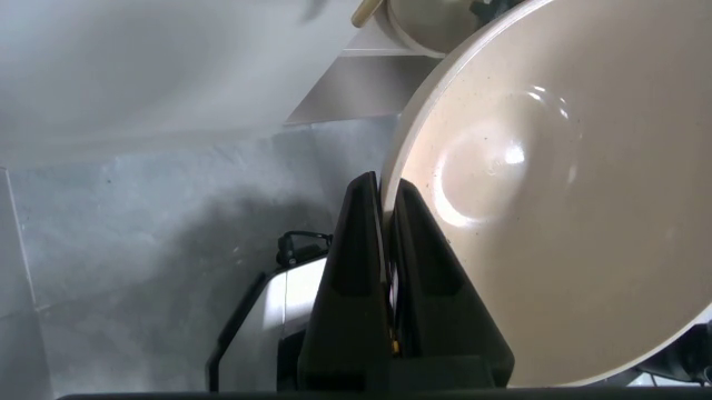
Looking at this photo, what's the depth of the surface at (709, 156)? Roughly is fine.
Relative to the camera, the surface at (709, 156) sits at a depth of 0.14 m.
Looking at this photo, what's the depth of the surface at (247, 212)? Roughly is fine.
Relative to the camera, the surface at (247, 212) sits at a depth of 0.75 m.
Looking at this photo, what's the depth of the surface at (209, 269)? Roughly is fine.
Relative to the camera, the surface at (209, 269) sits at a depth of 0.72 m.
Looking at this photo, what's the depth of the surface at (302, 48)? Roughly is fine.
Relative to the camera, the surface at (302, 48) sits at a depth of 0.33 m.
